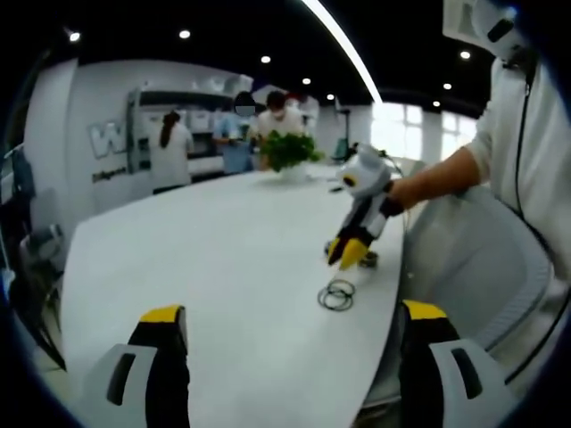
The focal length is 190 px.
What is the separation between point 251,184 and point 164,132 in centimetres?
125.9

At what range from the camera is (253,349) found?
0.18 meters

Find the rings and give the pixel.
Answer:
(336, 295)

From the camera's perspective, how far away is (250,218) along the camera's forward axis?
56.9 cm

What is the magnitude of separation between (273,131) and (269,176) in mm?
360

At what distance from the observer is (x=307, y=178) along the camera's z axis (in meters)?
1.21

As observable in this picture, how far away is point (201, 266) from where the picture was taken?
13.01 inches

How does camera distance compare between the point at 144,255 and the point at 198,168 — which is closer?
the point at 144,255

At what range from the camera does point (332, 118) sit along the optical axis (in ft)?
15.75

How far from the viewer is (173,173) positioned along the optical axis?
1.61 metres

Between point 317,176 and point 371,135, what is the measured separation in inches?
172.26

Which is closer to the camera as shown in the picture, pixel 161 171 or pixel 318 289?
pixel 318 289

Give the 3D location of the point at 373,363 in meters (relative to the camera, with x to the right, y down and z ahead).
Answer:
(0.095, 0.163, 0.153)

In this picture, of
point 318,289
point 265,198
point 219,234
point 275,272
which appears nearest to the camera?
point 318,289

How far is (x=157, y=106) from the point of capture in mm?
1799

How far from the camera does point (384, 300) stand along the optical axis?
248 millimetres

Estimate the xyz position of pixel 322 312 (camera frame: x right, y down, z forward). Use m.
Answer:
(0.045, 0.129, 0.237)

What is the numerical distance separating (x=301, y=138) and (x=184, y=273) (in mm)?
903
